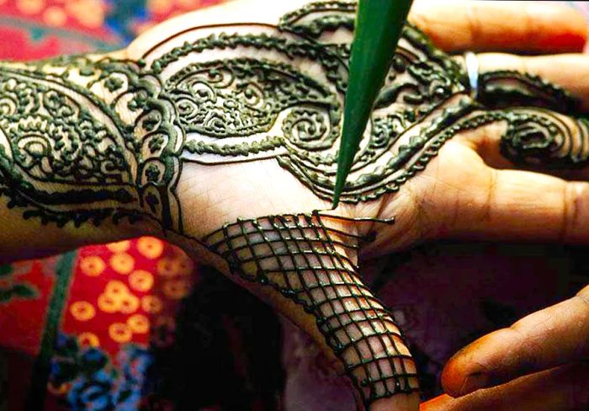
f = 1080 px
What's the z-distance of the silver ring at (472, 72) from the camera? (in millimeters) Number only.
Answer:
417
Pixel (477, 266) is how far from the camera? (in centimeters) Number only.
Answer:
42.7
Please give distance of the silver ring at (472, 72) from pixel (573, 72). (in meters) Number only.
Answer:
0.040
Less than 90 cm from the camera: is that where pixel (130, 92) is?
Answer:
Yes
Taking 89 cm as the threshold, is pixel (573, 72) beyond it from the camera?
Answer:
No
